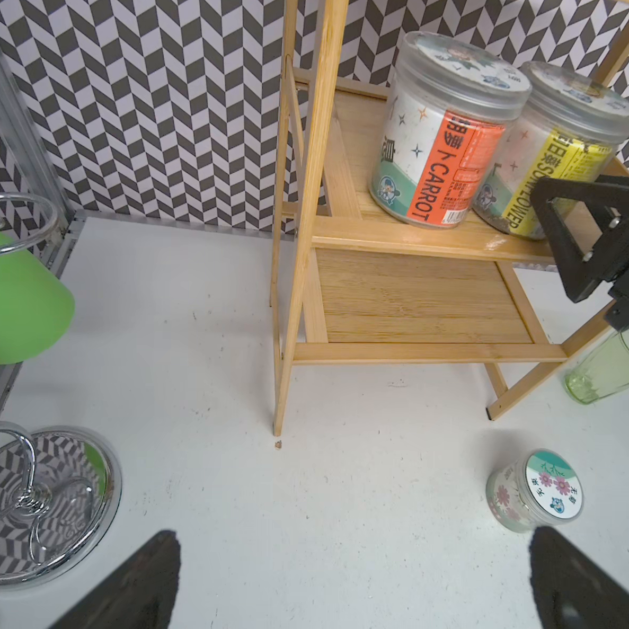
To get my fingers lined up with the container at (457,97), which way and how far do I move sideways (centimetres)? Positive means left. -> -6.5
How much does the wrist need to advance for the fingertips to be even with the container at (457,97) (centimetres)? -> 16.7
How far is the container at (457,97) from the tool's pointing line, up or down, in the wrist camera image (centimetres)? Positive means up. -> +10.9
